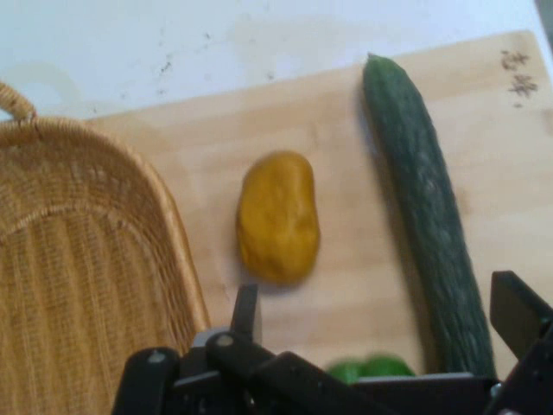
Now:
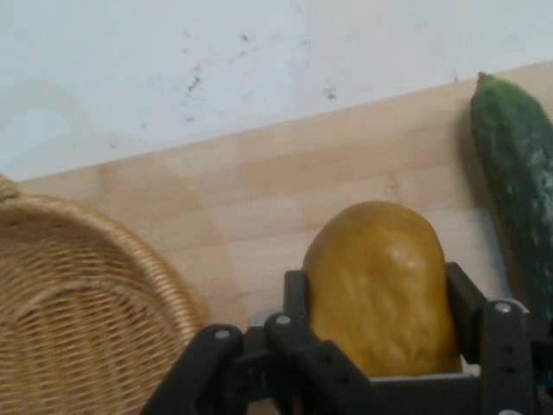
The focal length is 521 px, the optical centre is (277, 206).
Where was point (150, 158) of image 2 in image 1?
[128, 117]
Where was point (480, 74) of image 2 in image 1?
[369, 54]
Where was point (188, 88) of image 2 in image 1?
[161, 70]
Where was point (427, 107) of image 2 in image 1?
[337, 81]
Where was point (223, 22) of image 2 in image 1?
[190, 24]
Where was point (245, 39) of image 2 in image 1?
[208, 37]
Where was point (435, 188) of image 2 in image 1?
[342, 133]
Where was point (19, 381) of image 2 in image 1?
[5, 287]
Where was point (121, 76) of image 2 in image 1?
[106, 60]
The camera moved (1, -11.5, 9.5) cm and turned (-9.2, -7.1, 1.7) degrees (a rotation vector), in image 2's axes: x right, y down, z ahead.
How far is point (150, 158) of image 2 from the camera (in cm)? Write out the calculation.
Same point in image 1: (128, 117)
Lens distortion: small
Without the rotation = (128, 117) rotated by (9.2, 7.1, -1.7) degrees = (188, 35)
Shift in y = 35 - 158 = -123 px
Pixels from centre = 35 - 206 = -171 px
Depth = (focal length × move down - pixels from centre × move ahead) / shift = (521 × (-11.5) - (-171) × 9.5) / (-123) = (-5991.5 - (-1624.5)) / (-123) = -4367 / (-123) = 35.5 cm
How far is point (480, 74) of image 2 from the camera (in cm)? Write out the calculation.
Same point in image 1: (369, 54)
Lens distortion: small
Without the rotation = (369, 54) rotated by (9.2, 7.1, -1.7) degrees = (440, -53)
Shift in y = -53 - 74 = -127 px
Pixels from centre = -53 - 206 = -259 px
Depth = (focal length × move down - pixels from centre × move ahead) / shift = (521 × (-11.5) - (-259) × 9.5) / (-127) = (-5991.5 - (-2460.5)) / (-127) = -3531 / (-127) = 27.8 cm
